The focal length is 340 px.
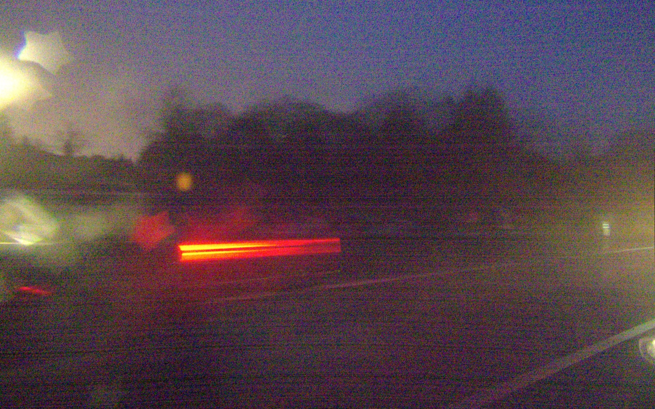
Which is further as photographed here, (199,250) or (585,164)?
(585,164)

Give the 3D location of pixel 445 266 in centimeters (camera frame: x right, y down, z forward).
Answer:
(289, 144, 842)

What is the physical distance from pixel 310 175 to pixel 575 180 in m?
28.9

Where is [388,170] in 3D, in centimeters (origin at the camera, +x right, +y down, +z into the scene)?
(426, -255, 2461)

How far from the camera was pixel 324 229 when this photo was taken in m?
4.02

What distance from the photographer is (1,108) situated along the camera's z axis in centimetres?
7678

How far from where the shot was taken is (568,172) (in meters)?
35.1

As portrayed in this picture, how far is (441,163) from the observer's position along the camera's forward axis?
2582 centimetres

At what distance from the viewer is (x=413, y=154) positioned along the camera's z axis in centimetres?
2527

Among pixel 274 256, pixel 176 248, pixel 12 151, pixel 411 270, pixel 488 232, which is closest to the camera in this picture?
pixel 176 248

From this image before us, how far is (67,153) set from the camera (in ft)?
204

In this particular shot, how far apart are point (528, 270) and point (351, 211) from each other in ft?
47.1

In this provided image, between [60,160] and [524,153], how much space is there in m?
74.4

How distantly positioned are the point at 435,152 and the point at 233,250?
2826 centimetres

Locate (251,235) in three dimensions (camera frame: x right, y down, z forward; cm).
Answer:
(-83, 29, 356)

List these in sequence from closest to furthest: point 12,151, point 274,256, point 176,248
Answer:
1. point 176,248
2. point 274,256
3. point 12,151

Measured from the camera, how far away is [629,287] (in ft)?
21.4

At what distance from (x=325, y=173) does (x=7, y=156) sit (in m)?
49.7

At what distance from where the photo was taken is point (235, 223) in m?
3.39

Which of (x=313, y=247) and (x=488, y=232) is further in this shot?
(x=488, y=232)

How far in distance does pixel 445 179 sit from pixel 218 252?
2452 cm

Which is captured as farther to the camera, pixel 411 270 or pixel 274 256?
pixel 411 270

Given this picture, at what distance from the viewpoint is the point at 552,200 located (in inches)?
1138
